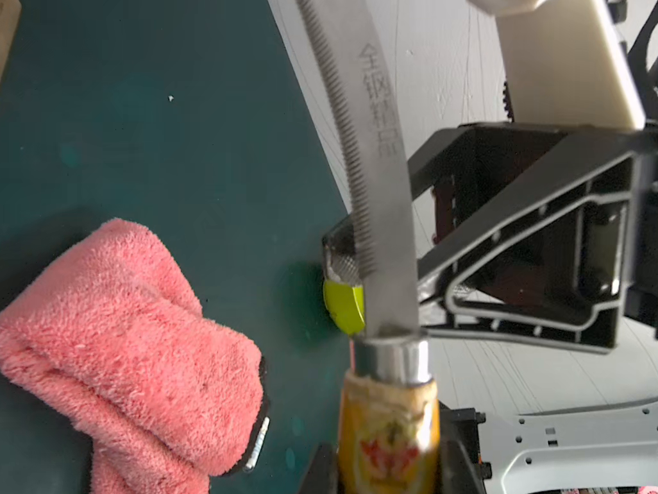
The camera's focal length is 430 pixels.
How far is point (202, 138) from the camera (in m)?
0.37
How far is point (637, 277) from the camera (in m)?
0.14
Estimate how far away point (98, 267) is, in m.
0.21
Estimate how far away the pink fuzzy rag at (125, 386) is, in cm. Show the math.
Real size ≈ 12.3 cm
Edge pixels: (31, 284), (208, 477)
Size in the image = √((208 - 31)² + (477 - 284)²) = 262 px
Distance = focal length · real size / size in the image = 430 · 12.3 / 262 = 20.2 cm
